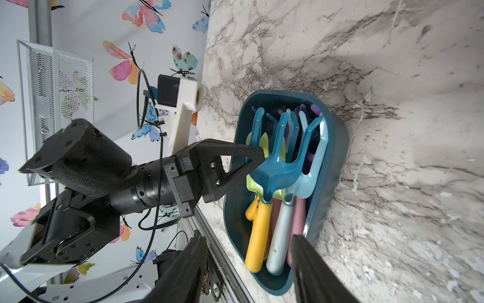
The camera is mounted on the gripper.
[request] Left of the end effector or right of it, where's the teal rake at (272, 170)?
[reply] Right
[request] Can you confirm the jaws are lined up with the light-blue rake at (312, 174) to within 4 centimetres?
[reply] No
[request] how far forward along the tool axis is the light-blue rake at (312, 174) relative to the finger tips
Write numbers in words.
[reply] Eleven centimetres
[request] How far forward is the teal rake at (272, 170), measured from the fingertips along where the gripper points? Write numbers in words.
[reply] Eleven centimetres
